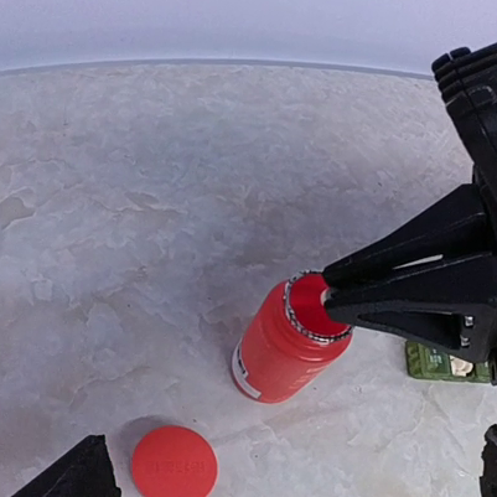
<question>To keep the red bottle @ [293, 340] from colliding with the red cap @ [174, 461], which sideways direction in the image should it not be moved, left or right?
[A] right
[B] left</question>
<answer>B</answer>
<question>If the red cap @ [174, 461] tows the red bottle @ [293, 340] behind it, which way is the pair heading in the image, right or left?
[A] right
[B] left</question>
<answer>B</answer>
